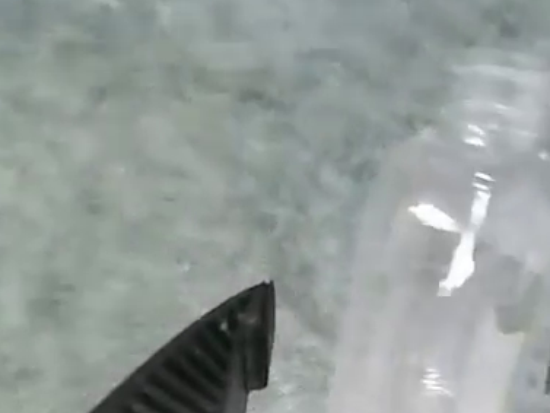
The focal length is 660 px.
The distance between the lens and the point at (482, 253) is 6.3 inches.
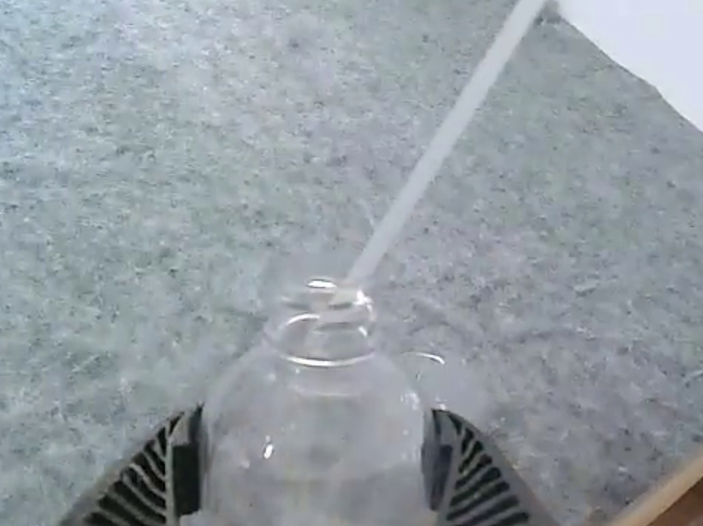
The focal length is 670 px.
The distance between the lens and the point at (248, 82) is 13.4 inches.
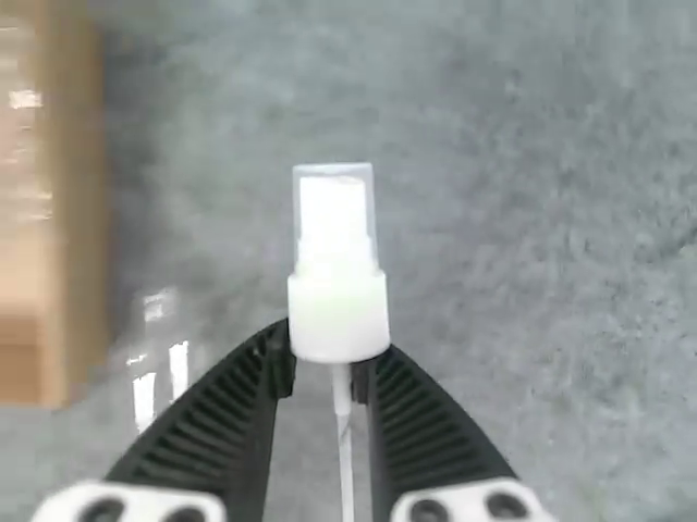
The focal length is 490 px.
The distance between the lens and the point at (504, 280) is 10.0 inches.
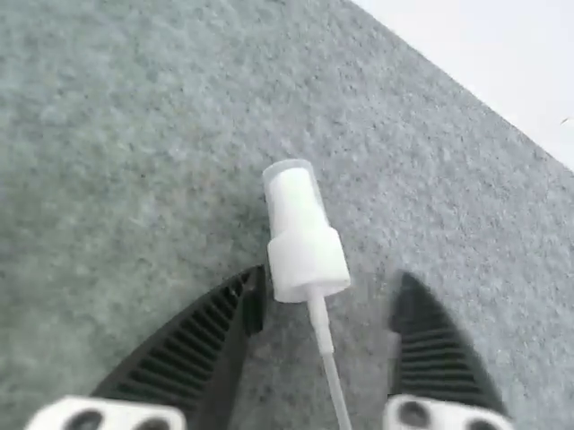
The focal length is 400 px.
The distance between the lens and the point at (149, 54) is 6.4 inches.
